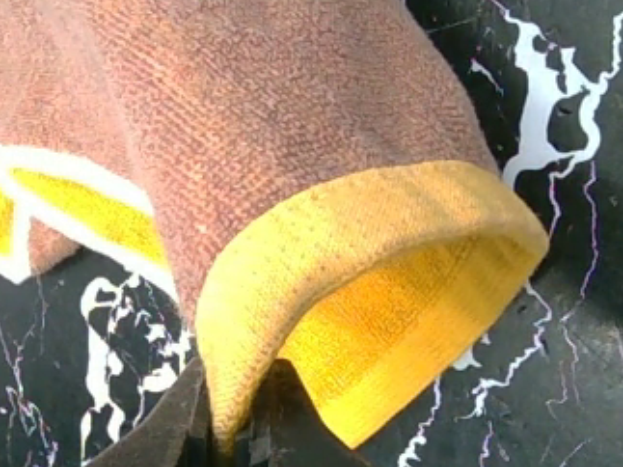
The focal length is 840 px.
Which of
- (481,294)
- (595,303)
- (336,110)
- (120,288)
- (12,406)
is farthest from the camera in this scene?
(12,406)

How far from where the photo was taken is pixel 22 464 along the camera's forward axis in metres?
0.34

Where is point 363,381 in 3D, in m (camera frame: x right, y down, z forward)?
(0.012, 0.033, 0.188)

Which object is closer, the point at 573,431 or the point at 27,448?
the point at 573,431

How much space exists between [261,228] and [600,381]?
0.11m

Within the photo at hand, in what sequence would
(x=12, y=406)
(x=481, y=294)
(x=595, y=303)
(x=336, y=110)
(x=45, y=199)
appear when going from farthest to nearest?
1. (x=12, y=406)
2. (x=45, y=199)
3. (x=595, y=303)
4. (x=481, y=294)
5. (x=336, y=110)

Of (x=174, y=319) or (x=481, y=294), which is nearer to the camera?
(x=481, y=294)

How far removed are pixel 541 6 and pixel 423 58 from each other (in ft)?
0.14

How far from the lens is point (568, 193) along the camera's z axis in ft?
0.67

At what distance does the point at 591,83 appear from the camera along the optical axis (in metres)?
0.20

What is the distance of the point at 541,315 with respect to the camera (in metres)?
0.21

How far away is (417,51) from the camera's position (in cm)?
17.8

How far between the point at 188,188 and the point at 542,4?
102 millimetres

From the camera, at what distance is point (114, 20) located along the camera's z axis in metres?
0.17

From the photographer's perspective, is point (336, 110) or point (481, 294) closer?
point (336, 110)

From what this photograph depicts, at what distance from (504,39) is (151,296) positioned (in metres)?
0.14

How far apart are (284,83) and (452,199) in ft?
0.12

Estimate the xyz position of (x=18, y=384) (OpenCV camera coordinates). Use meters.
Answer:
(-0.117, 0.060, 0.327)

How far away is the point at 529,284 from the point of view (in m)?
0.21

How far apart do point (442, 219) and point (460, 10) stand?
0.09 m

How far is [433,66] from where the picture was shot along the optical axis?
0.582 feet

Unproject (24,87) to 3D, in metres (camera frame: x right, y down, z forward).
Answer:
(-0.085, -0.043, 0.247)

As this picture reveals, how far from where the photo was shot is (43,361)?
1.040 ft
